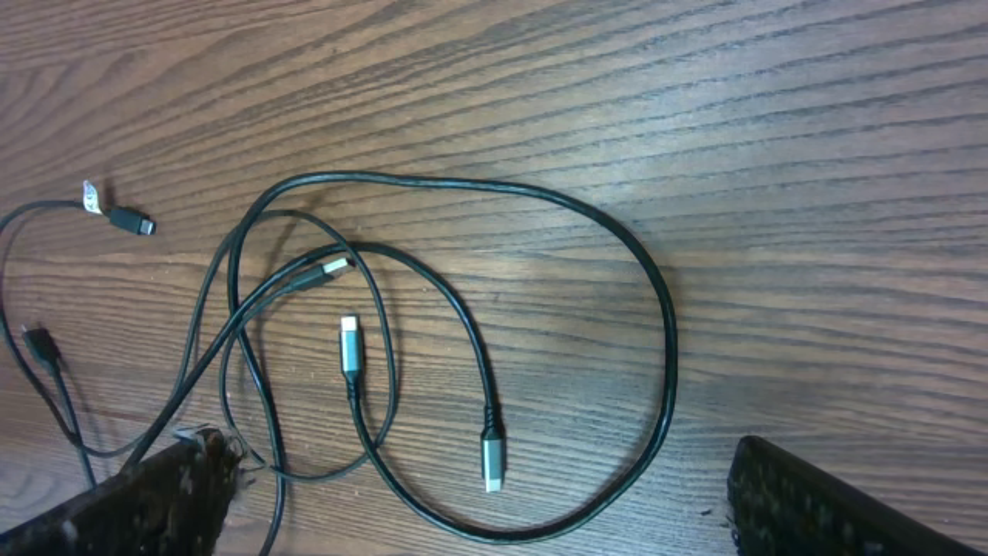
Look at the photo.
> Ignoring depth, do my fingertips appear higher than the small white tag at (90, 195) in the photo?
No.
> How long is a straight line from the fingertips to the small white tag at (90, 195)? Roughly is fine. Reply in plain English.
Straight-line range from the fingertips to the small white tag at (90, 195): 13 inches.
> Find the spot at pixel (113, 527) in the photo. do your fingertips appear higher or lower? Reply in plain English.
In the photo, the fingertips appear higher than the spot at pixel (113, 527).
